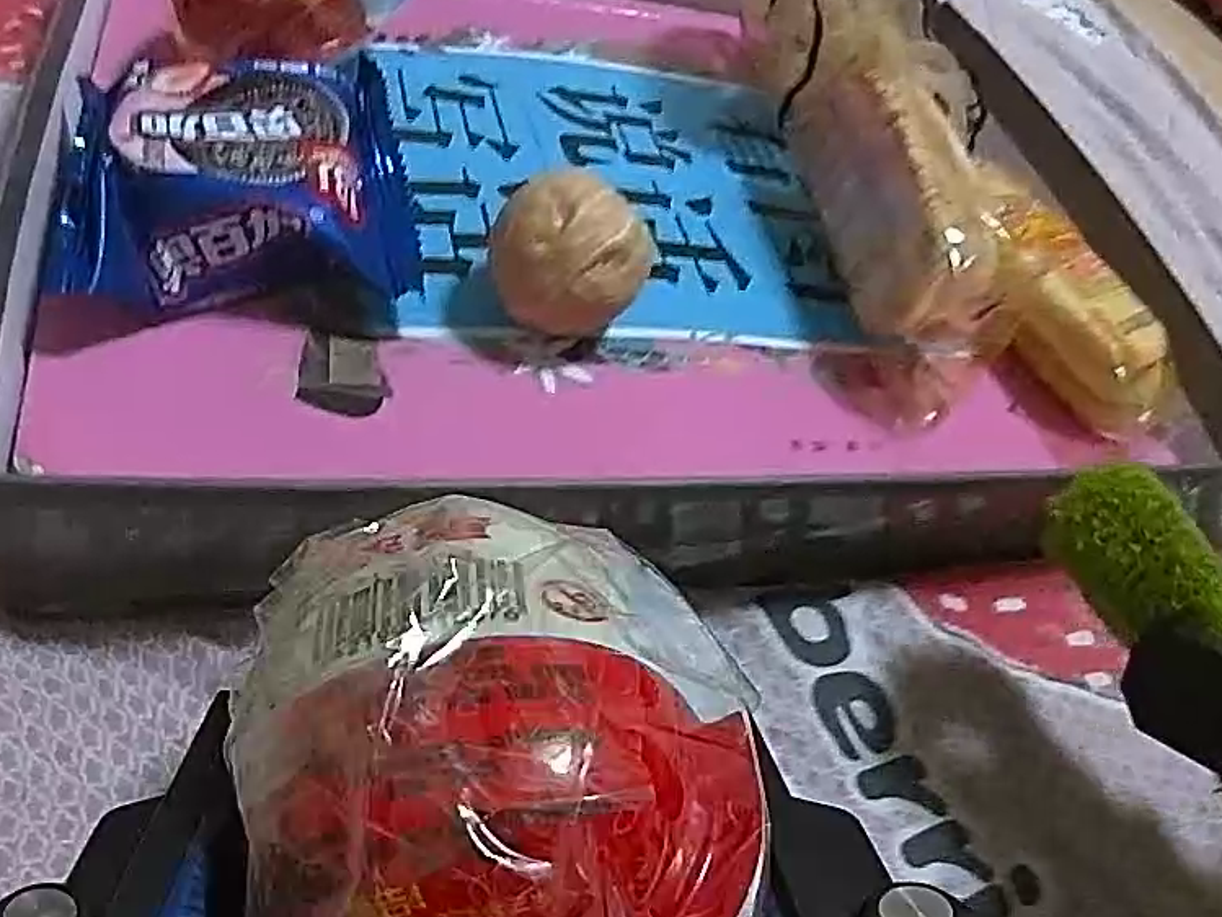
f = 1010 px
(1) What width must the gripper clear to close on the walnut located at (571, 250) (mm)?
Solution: About 35 mm.
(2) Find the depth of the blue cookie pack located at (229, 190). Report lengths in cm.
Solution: Looks like 18.2 cm.
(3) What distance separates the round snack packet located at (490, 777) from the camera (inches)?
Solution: The depth is 3.0 in.
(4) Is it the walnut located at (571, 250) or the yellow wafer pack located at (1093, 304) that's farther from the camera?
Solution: It's the yellow wafer pack.
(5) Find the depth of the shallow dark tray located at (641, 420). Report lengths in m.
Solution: Its depth is about 0.204 m.
